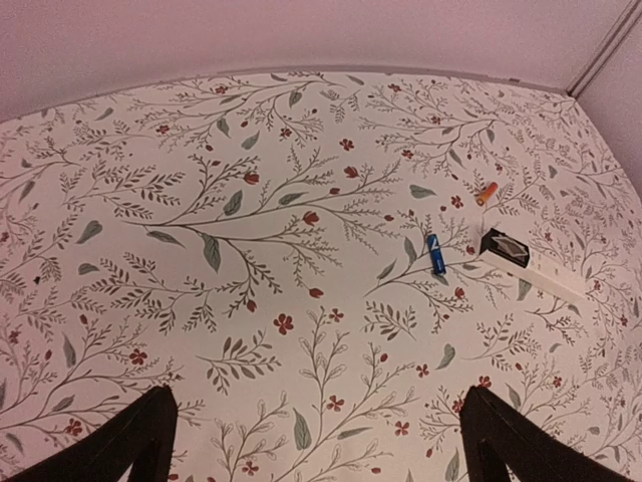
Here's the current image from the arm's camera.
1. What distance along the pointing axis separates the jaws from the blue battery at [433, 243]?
For the fingertips to be even with the blue battery at [433, 243], the arm must advance 0.233 metres.
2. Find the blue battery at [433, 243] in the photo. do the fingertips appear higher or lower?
The fingertips are lower in the photo.
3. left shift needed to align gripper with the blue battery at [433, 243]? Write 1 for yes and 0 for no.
0
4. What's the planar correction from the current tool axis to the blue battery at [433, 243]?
The alignment correction needed for the blue battery at [433, 243] in the tool frame is 0.114 metres right and 0.057 metres down.
